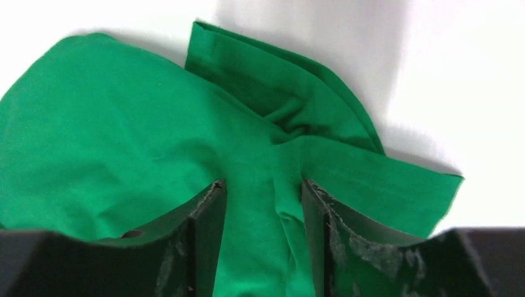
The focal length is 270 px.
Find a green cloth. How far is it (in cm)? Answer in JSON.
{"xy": [128, 128], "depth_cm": 17.2}
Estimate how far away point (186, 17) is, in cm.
15.9
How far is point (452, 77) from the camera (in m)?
0.143
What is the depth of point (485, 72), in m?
0.139
